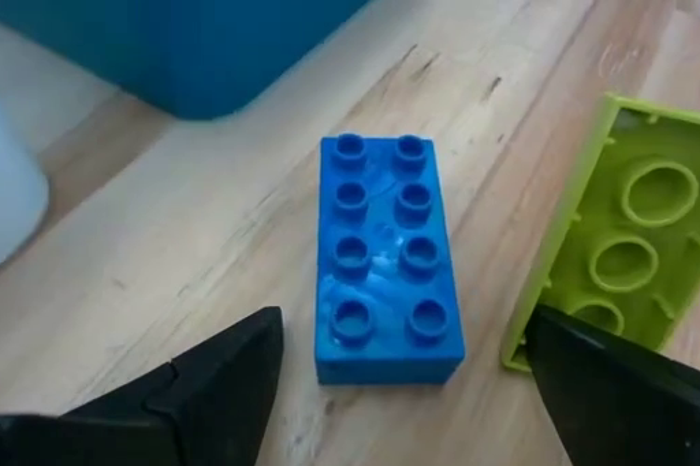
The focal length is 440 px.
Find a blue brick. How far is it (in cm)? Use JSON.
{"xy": [386, 253], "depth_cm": 10.4}
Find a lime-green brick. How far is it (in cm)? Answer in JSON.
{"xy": [629, 217], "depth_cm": 9.0}
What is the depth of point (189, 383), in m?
0.07
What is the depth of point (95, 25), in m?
0.13
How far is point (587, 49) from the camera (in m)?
0.19
